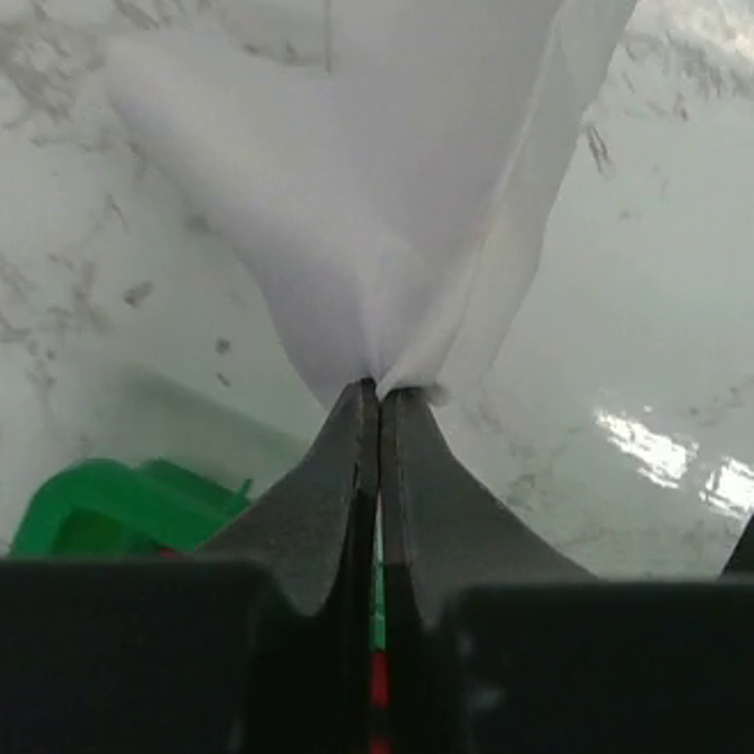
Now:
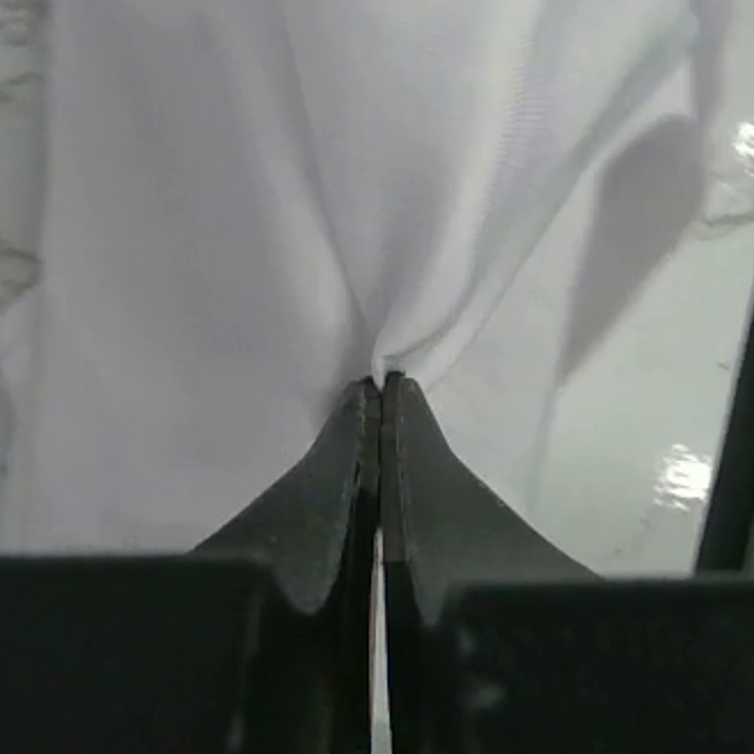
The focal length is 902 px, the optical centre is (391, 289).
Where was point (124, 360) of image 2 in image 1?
[248, 76]
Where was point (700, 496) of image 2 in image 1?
out of view
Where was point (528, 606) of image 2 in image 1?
on the gripper
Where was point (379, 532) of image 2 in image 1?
on the gripper
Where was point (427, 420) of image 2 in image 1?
on the gripper
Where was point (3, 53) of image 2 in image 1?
out of view
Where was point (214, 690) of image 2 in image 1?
on the gripper
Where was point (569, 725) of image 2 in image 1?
on the gripper
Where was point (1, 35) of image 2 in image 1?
out of view
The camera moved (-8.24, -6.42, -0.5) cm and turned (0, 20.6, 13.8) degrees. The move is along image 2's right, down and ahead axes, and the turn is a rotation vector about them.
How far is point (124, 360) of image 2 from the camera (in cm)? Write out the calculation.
Match in image 1: (248, 76)
Lens distortion: small
Without the rotation = (248, 76) rotated by (0, -20.6, -13.8) degrees = (-176, 134)
Parallax in x = -176 - 124 = -300 px
Pixels from centre = -176 - 391 = -567 px
Depth = (focal length * move right - pixels from centre * move ahead) / parallax = (902 * (-8.24) - (-567) * (-0.5)) / (-300) = (-7432.48 - 283.5) / (-300) = -7715.98 / (-300) = 25.7 cm
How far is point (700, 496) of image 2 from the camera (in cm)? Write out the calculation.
Match in image 1: out of view, so can't triangulate
Estimated depth: about 32.3 cm
